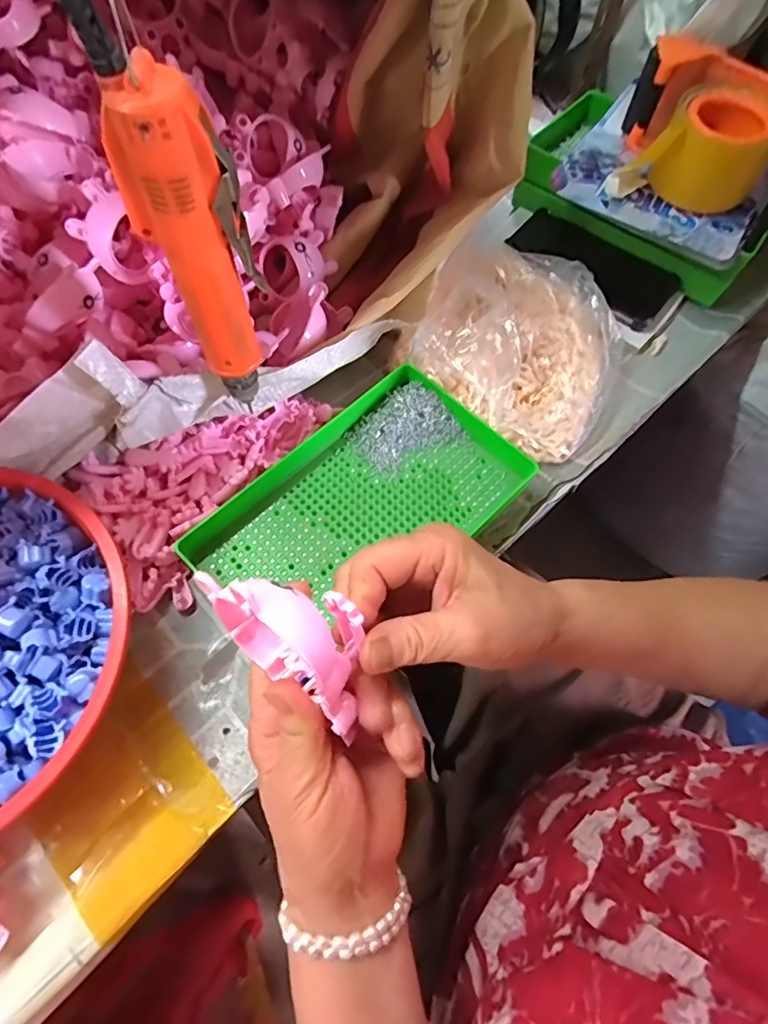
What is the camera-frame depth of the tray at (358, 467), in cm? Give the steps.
Opposite edges: (222, 584), (456, 400)
Actual size across the line of sight: about 22.9 cm
Size in the image = sqrt((456 - 222)^2 + (584 - 400)^2) = 298 px
Focal length: about 530 px
Depth = focal length * actual size / size in the image = 530 * 22.9 / 298 = 40.7 cm
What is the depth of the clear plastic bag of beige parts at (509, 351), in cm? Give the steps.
Opposite edges: (437, 274), (603, 398)
Actual size across the line of sight: about 17.9 cm
Size in the image = sqrt((603 - 437)^2 + (398 - 274)^2) = 207 px
Depth = focal length * actual size / size in the image = 530 * 17.9 / 207 = 45.8 cm
